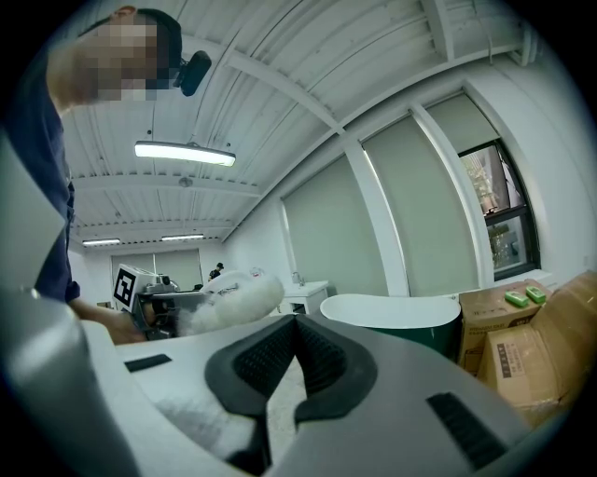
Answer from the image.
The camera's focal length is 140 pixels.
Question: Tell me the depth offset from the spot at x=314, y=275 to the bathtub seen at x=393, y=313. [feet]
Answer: -3.3 ft

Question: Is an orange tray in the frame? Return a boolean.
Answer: false

